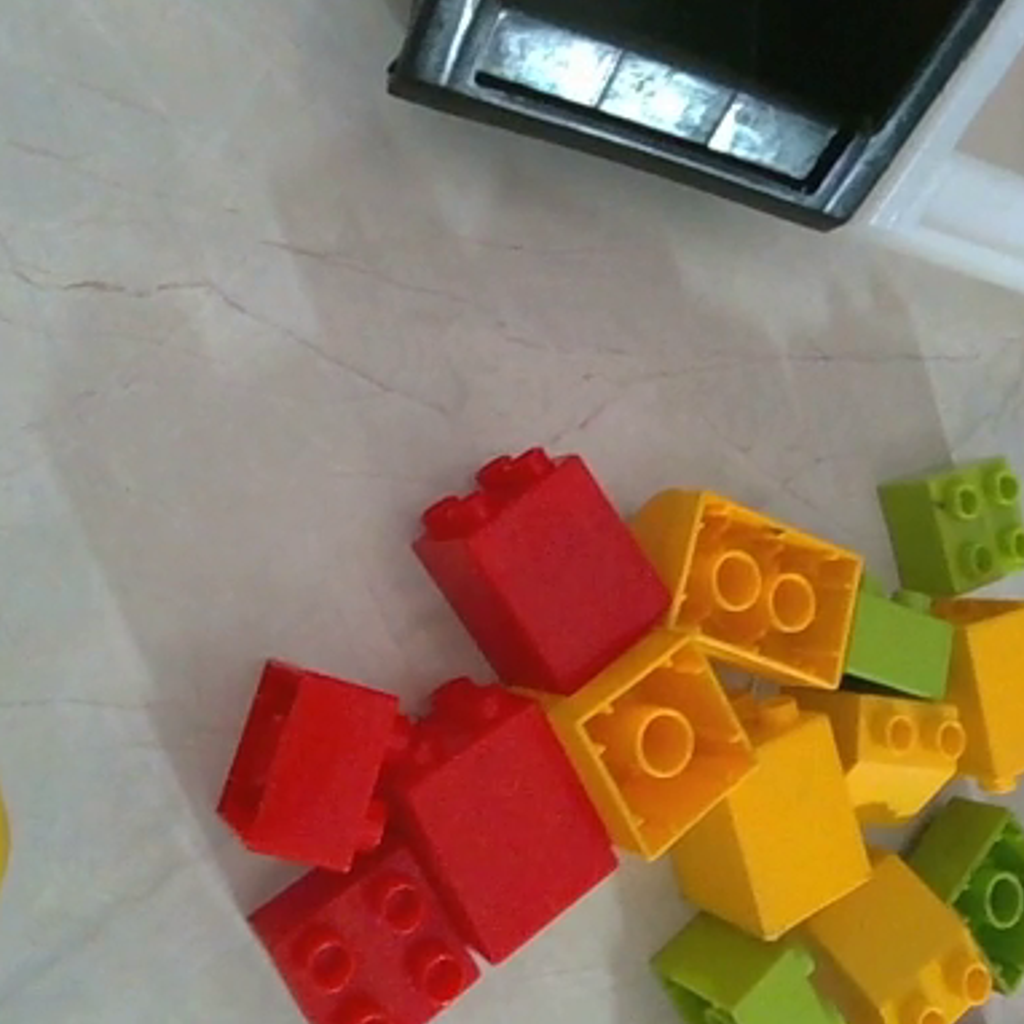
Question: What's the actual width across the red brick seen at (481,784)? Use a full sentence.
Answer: The red brick seen at (481,784) has a width of 3.3 cm.

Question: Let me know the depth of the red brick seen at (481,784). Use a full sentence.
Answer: From the lens, the red brick seen at (481,784) is about 19.7 cm away.

